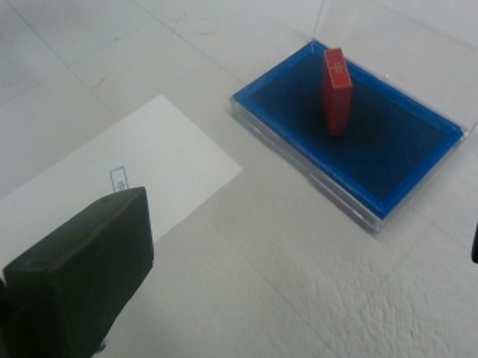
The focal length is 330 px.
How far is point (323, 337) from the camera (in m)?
0.164
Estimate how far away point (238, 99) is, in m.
0.229
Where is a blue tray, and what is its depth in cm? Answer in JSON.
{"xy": [399, 137], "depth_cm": 20.5}
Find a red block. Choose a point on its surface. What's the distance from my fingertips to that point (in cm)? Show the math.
Where the fingertips would meet: pixel (307, 197), depth ≈ 11.2 cm
Red block: pixel (336, 78), depth ≈ 17.4 cm
Forward = object depth - fingertip depth = 17.4 - 11.2 = 6.2 cm
Right of the fingertips ≈ 2.1 cm
Down from the fingertips ≈ -6.0 cm
Distance = √(forward² + right² + down²) = √(6.2² + 2.1² + (-6.0)²) = 8.9 cm
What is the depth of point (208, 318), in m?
0.173
